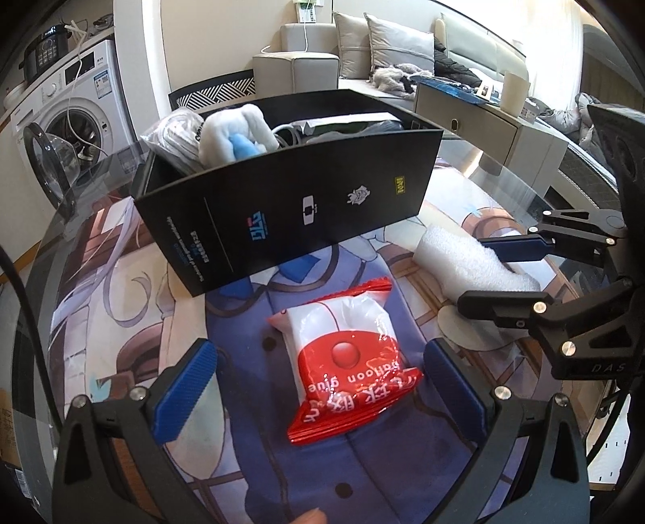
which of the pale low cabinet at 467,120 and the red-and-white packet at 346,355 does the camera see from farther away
I'd go with the pale low cabinet.

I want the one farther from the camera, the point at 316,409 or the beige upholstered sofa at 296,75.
The beige upholstered sofa at 296,75 is the farther one.

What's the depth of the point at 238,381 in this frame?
Close to 10.8 centimetres.

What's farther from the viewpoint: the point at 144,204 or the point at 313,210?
The point at 313,210, it's more distant.

